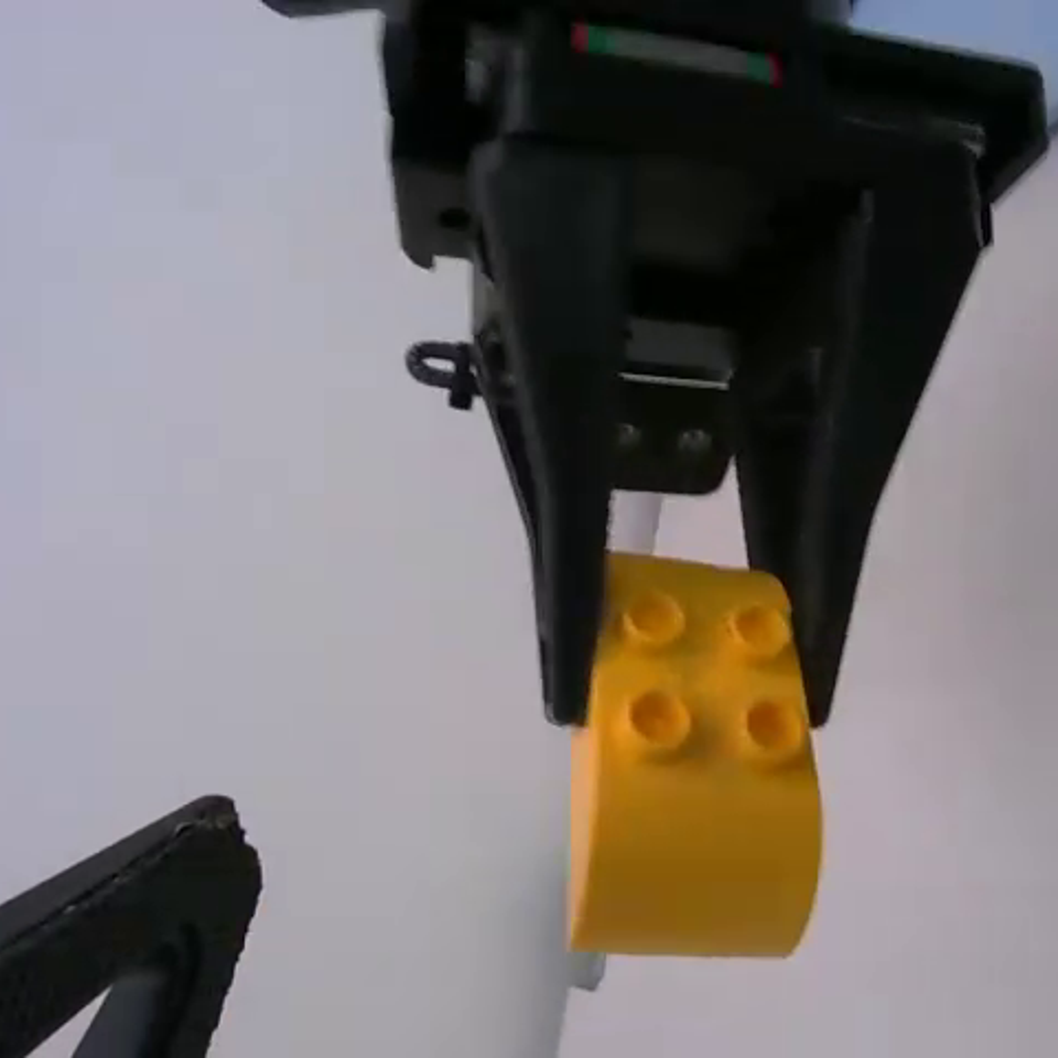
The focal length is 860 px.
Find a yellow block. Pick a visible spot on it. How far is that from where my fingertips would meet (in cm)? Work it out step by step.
Where the fingertips would meet: pixel (664, 849), depth ≈ 9.5 cm
Yellow block: pixel (697, 814), depth ≈ 10.5 cm
Ahead = object depth - fingertip depth = 10.5 - 9.5 = 1.0 cm
Right of the fingertips ≈ 0.4 cm
Down from the fingertips ≈ -0.1 cm
Straight-line distance = √(ahead² + right² + down²) = √(1.0² + 0.4² + (-0.1)²) = 1.1 cm
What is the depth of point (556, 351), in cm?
10.9
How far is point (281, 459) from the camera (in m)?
0.488
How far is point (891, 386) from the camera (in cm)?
12.1
